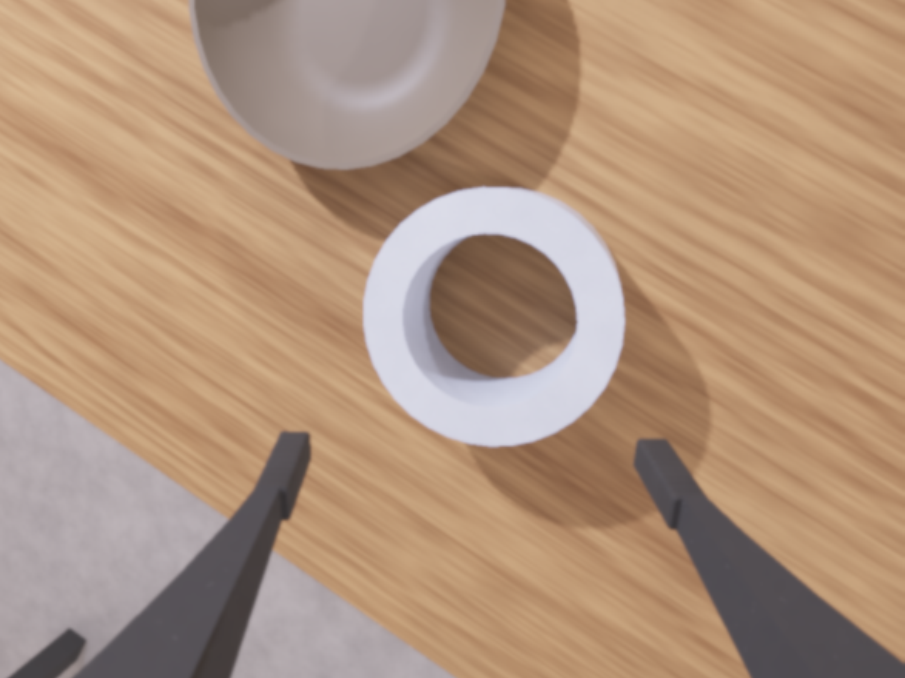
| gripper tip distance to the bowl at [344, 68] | 9.3 inches |
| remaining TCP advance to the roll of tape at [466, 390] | 6.0 inches |
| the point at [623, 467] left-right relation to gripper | right |
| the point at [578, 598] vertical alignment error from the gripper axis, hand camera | down: 6.8 inches |
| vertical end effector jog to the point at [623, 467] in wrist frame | down: 3.8 inches |
